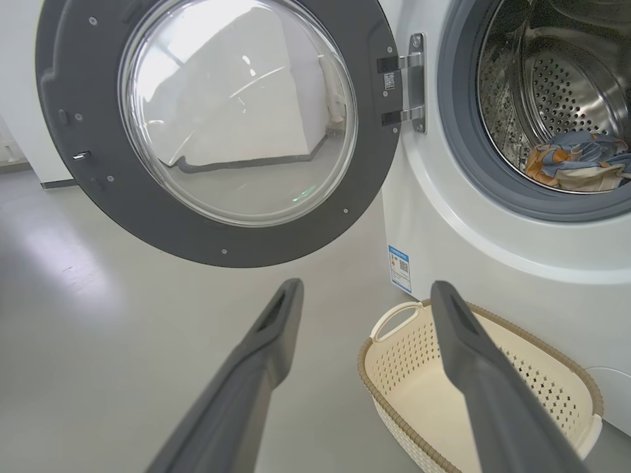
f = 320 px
Input: Depth of pixel (410, 362) from the viewer?
A) 0.35 m B) 0.15 m C) 0.22 m D) 0.54 m
Output: D
Input: Depth of pixel (12, 195) from the viewer?
A) 1.95 m B) 10.87 m C) 6.13 m D) 3.46 m
Output: A
Input: Depth of the clothes seen at (580, 160) from the viewer?
A) 0.43 m B) 0.78 m C) 1.43 m
Output: A
Input: Depth of pixel (60, 208) from the viewer?
A) 1.69 m B) 1.17 m
Output: A
